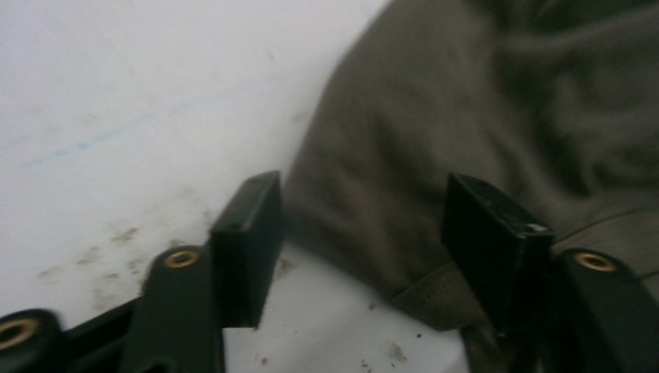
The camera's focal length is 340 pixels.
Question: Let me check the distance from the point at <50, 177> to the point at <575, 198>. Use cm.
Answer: 19.0 cm.

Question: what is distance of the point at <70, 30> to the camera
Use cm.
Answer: 14.0 cm.

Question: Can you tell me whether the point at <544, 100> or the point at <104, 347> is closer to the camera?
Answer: The point at <104, 347>.

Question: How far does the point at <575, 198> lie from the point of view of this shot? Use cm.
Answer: 13.5 cm.

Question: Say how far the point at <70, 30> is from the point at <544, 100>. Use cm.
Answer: 20.9 cm.

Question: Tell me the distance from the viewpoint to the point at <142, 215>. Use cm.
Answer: 10.7 cm.

